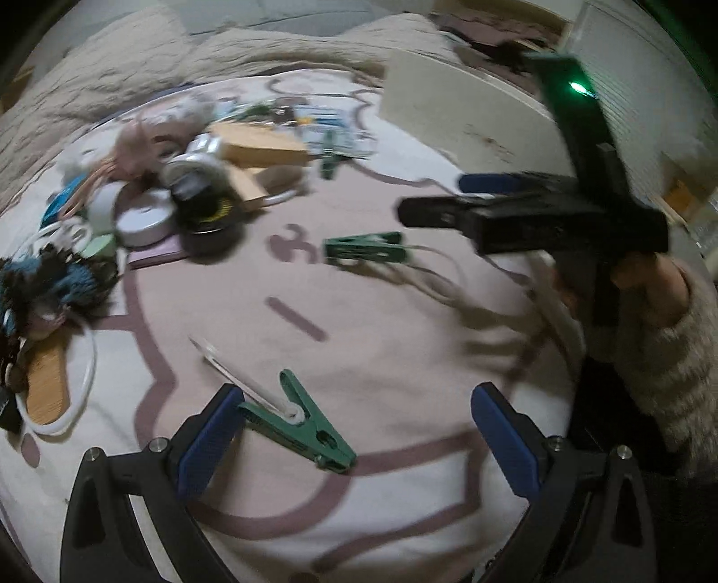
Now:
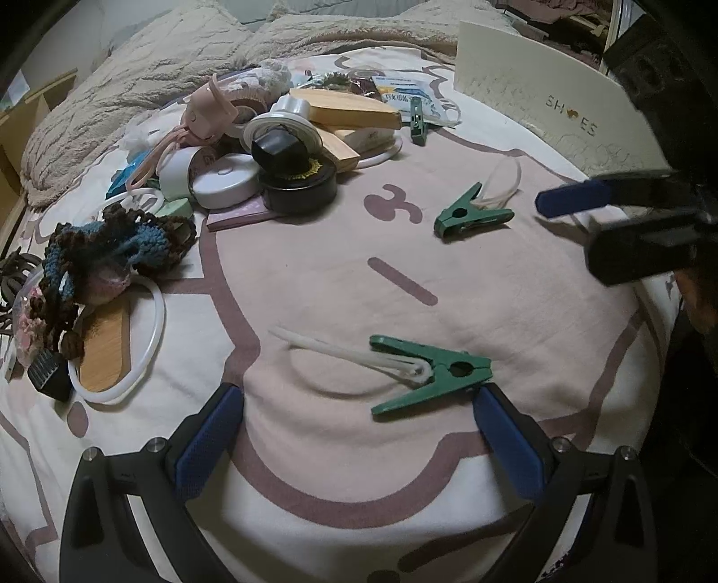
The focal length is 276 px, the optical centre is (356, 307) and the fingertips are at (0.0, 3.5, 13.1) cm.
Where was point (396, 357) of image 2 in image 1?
[283, 397]
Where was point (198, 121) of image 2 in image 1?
[124, 157]
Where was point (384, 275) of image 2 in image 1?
[280, 313]
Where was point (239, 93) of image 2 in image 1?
[164, 127]
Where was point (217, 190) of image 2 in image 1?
[138, 229]
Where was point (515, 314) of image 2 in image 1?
[398, 347]
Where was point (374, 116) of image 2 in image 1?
[284, 154]
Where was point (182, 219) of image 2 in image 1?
[107, 257]
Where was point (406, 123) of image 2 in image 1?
[319, 155]
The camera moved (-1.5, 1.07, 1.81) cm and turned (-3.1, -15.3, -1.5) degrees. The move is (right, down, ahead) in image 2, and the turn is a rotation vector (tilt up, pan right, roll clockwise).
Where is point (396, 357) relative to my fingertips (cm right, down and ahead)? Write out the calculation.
Same point in image 1: (283, 397)
Lens distortion: too large to triangulate
Depth by eye ≈ 10.9 cm
Right of the camera = (x - centre x) · depth / focal length = (396 - 356) · 10.9 / 276 = 1.6 cm
Down from the camera = (y - centre y) · depth / focal length = (357 - 307) · 10.9 / 276 = 2.0 cm
From the fingertips = (right, down, depth) - fingertips = (1.6, 2.0, 10.9) - (0.0, 3.5, 13.1) = (1.6, -1.5, -2.2) cm
Between the fingers? no
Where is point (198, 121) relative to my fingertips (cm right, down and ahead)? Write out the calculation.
Same point in image 1: (124, 157)
Lens distortion: too large to triangulate
Depth by eye ≈ 13.3 cm
Right of the camera ≈ -10.8 cm
Down from the camera ≈ -12.7 cm
From the fingertips = (right, down, depth) - fingertips = (-10.8, -12.7, 13.3) - (0.0, 3.5, 13.1) = (-10.8, -16.2, 0.2) cm
Between the fingers? no
